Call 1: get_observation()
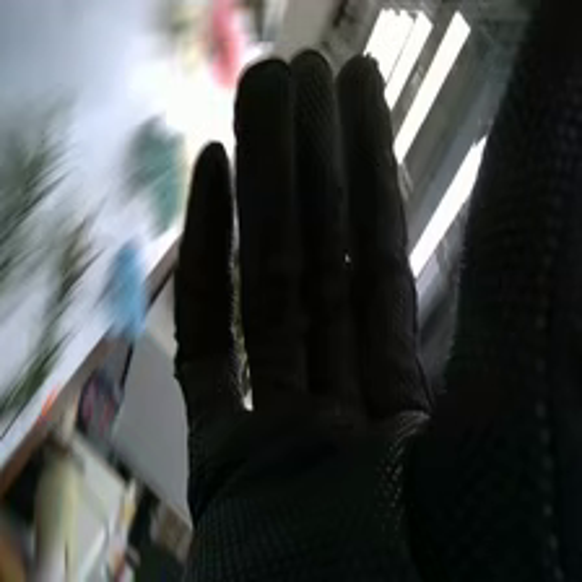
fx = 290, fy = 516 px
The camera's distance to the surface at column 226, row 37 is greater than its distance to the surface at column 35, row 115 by 0.13 m.
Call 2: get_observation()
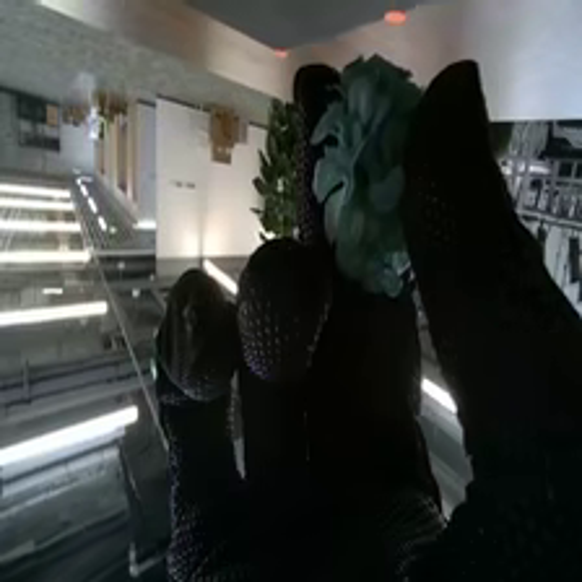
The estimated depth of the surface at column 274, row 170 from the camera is 2.86 m.
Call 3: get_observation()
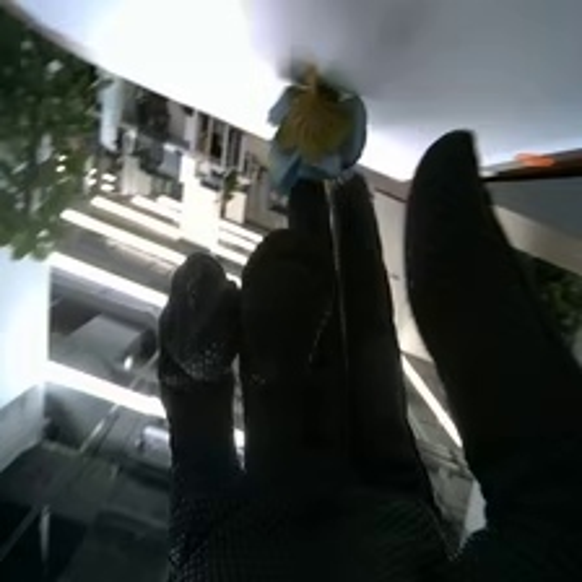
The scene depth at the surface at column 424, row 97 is 0.11 m.
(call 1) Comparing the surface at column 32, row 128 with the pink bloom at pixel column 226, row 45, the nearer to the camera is the surface at column 32, row 128.
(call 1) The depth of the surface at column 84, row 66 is 0.13 m.
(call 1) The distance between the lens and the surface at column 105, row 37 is 0.13 m.
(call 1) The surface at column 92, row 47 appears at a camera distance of 0.13 m.
